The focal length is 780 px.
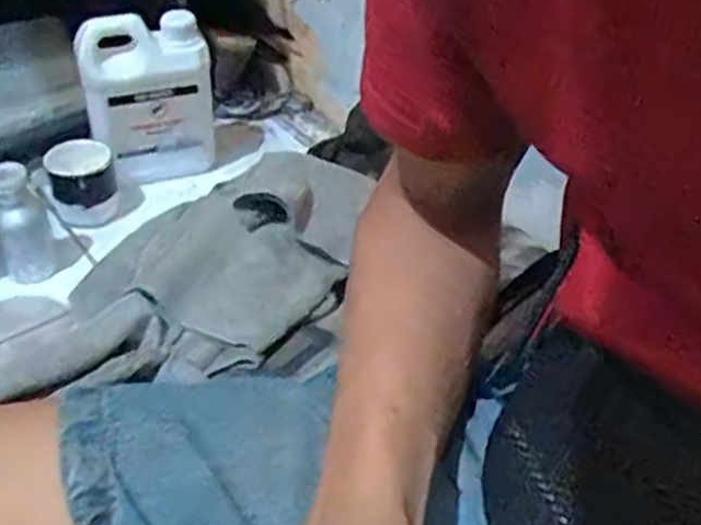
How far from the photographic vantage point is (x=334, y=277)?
26.14 inches

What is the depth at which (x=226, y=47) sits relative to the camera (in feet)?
3.031

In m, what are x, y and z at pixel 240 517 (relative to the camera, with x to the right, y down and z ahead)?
(-0.052, 0.121, 0.370)

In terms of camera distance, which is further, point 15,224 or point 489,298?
point 15,224

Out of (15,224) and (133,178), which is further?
(133,178)

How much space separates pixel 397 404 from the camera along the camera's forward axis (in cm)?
35.9

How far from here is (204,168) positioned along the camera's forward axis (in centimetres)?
84.6

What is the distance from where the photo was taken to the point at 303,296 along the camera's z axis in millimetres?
647

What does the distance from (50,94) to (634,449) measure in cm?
70.9

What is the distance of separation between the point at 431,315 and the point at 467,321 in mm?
24

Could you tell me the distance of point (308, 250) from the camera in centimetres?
66.5

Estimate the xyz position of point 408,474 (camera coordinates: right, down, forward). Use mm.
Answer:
(24, 88, 329)

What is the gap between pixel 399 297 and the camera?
0.400 metres

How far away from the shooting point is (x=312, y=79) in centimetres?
94.0

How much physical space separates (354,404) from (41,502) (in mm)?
158

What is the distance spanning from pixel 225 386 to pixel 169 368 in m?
0.178

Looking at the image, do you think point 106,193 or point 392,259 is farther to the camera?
point 106,193

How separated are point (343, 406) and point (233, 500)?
7.1 cm

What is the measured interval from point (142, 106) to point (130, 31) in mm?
75

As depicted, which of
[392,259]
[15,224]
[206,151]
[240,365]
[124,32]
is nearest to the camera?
[392,259]

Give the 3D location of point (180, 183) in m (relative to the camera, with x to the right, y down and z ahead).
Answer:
(-0.182, -0.084, 0.824)

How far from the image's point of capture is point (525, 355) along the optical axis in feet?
1.332

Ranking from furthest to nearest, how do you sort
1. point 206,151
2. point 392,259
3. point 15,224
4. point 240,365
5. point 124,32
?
point 206,151, point 124,32, point 15,224, point 240,365, point 392,259
